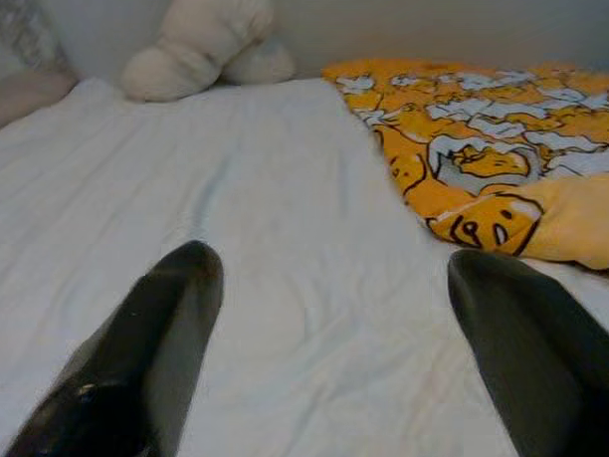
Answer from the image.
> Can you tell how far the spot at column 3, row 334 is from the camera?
0.342 m
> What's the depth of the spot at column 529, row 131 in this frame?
0.704 m
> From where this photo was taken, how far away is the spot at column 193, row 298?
0.080 m
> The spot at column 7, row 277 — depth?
0.410 m
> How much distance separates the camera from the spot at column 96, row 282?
0.396 m
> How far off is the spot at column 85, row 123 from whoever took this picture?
0.858 m
